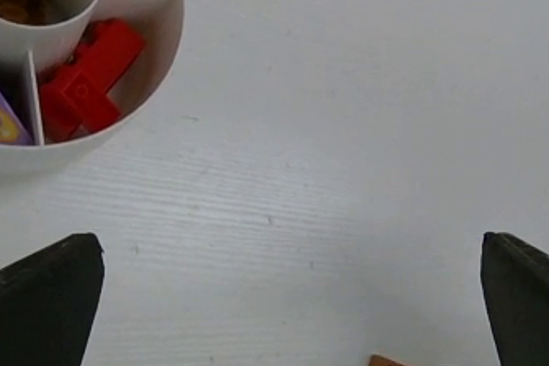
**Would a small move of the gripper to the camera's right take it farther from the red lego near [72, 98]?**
Yes

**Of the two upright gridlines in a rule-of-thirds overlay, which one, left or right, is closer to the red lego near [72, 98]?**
Left

